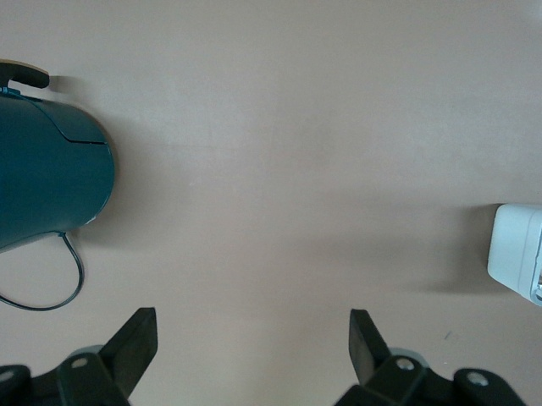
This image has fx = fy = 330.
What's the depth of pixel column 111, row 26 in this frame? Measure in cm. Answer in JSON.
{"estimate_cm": 56.5}
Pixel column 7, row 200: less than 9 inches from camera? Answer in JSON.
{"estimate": false}
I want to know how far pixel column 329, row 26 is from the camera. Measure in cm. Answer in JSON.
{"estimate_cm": 55.8}
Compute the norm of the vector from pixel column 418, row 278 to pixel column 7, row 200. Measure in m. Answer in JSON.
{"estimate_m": 0.641}
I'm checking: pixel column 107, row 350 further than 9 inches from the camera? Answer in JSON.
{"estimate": false}
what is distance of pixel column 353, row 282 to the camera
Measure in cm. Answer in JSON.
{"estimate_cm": 61.9}
